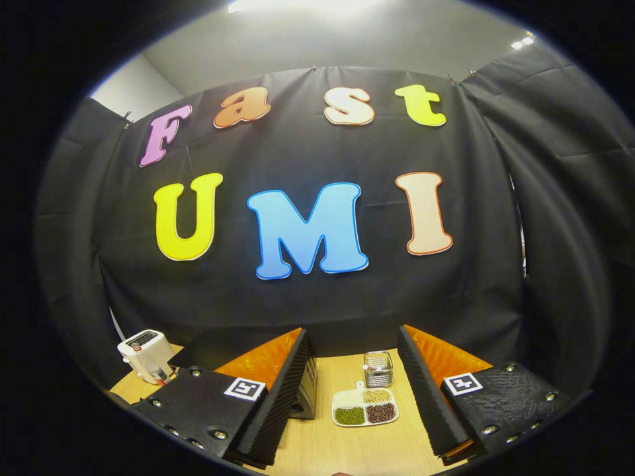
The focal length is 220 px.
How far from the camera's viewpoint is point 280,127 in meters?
0.631

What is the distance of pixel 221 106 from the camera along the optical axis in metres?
0.642

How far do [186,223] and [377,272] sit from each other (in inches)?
25.70

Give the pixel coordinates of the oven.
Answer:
(309, 390)

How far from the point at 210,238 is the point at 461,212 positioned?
0.835m

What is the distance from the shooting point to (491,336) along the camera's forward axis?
541 mm

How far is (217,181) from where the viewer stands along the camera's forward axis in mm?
626

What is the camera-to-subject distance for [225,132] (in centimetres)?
63.6

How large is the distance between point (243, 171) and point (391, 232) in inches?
20.39

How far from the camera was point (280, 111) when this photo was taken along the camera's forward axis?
637 millimetres

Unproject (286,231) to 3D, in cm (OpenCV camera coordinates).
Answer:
(-9.0, -2.1, 61.1)

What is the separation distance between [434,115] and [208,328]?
1258 millimetres

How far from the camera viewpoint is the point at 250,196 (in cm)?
62.2

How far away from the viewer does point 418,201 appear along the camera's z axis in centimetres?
59.9

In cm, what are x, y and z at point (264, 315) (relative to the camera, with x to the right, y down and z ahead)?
(-17.5, 27.5, 61.5)

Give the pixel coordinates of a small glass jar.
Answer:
[378, 369]
